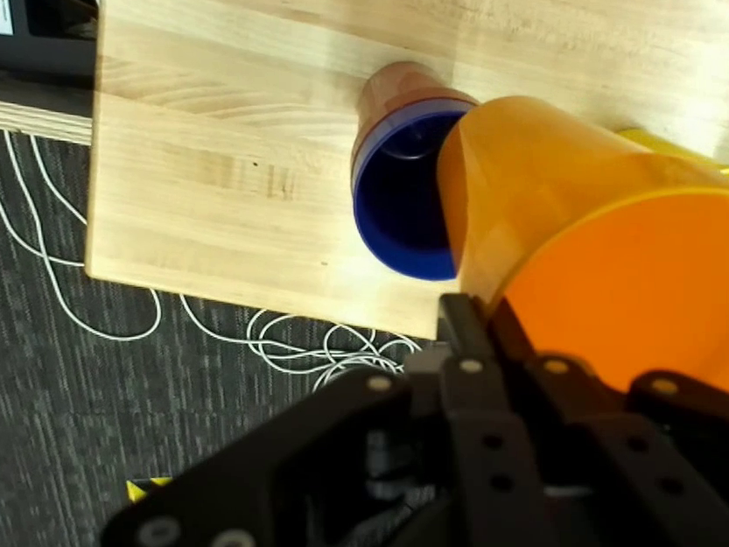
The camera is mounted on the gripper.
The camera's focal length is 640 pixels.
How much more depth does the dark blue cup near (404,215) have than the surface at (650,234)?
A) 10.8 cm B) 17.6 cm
B
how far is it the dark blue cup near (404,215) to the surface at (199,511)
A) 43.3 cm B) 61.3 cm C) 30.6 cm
C
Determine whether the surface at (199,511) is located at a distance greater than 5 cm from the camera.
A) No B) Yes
B
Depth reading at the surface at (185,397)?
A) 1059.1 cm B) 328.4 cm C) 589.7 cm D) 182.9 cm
D
